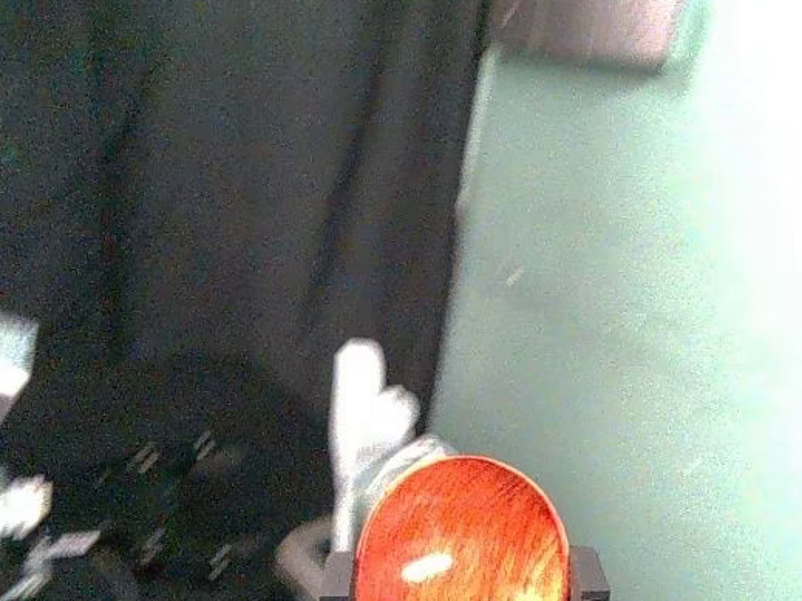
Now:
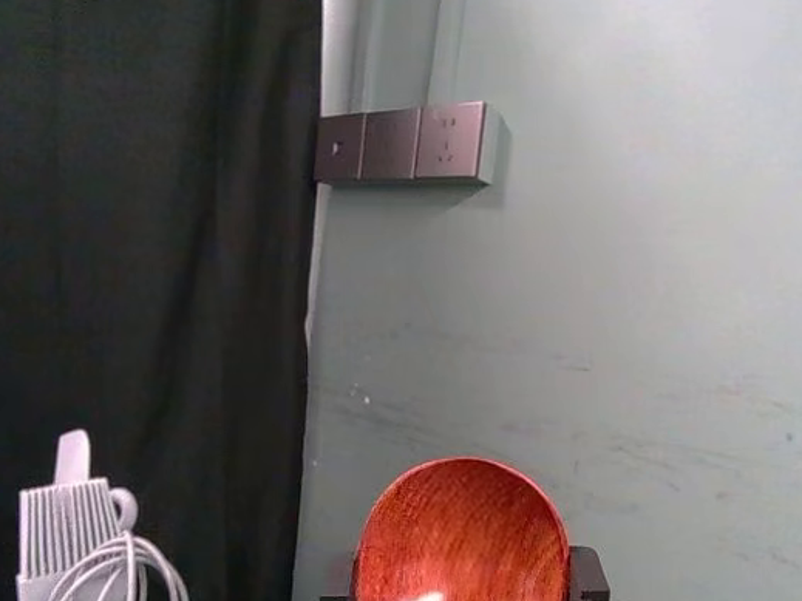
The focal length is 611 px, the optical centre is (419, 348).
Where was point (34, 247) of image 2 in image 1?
[223, 115]
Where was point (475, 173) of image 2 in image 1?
[661, 58]
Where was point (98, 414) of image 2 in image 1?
[272, 271]
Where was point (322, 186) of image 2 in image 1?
[490, 51]
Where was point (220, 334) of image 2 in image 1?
[378, 202]
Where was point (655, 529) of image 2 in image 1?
[783, 437]
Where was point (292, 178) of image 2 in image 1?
[459, 45]
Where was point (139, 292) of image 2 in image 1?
[310, 160]
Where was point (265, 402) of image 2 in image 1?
[414, 269]
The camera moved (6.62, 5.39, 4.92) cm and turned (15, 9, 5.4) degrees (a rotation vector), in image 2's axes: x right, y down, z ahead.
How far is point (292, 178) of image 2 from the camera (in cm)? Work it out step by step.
Same point in image 1: (459, 45)
Lens distortion: small
Corrected for the turn = (459, 45) rotated by (-15, -9, -5.4) degrees = (344, 226)
Parallax in x = 344 - 292 = 52 px
Pixels from centre = 344 - 419 = -75 px
Depth = (focal length * move right - pixels from centre * move ahead) / parallax = (611 * 6.62 - (-75) * 4.92) / 52 = (4044.82 - (-369)) / 52 = 4413.82 / 52 = 84.9 cm
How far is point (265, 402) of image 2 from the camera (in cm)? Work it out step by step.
Same point in image 1: (414, 269)
Lens distortion: small
Corrected for the turn = (414, 269) rotated by (-15, -9, -5.4) degrees = (317, 435)
Parallax in x = 317 - 265 = 52 px
Pixels from centre = 317 - 419 = -102 px
Depth = (focal length * move right - pixels from centre * move ahead) / parallax = (611 * 6.62 - (-102) * 4.92) / 52 = (4044.82 - (-501.84)) / 52 = 4546.66 / 52 = 87.4 cm
